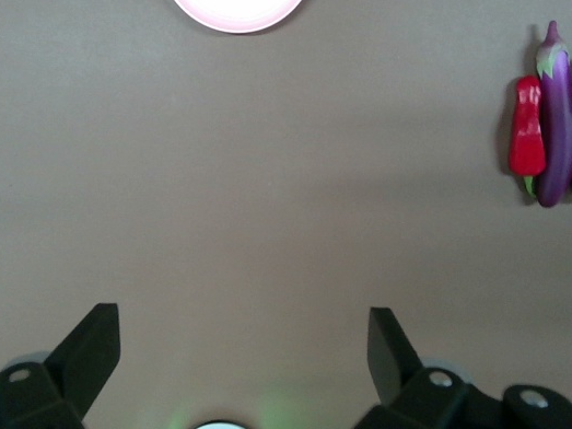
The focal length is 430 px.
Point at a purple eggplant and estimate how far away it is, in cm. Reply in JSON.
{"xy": [558, 127], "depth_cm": 56.3}
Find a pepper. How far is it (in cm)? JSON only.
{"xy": [526, 152], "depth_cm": 57.2}
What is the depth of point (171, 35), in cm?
55.7
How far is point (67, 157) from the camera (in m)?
0.590
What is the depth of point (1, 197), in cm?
60.0
